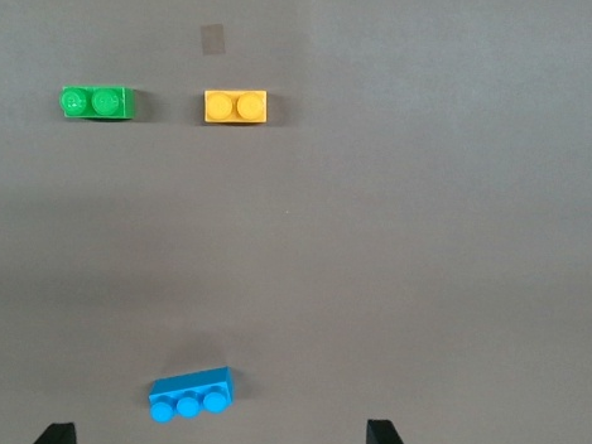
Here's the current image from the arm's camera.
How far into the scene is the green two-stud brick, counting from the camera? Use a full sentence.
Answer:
The estimated depth of the green two-stud brick from the camera is 47.7 cm.
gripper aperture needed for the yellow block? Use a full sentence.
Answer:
The yellow block is approximately 3.2 cm in width.
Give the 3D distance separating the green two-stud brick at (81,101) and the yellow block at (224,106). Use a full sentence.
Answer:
The segment joining the green two-stud brick at (81,101) and the yellow block at (224,106) has a length of 14.0 cm.
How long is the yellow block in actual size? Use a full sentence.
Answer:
The longest side of the yellow block is approximately 6.0 cm.
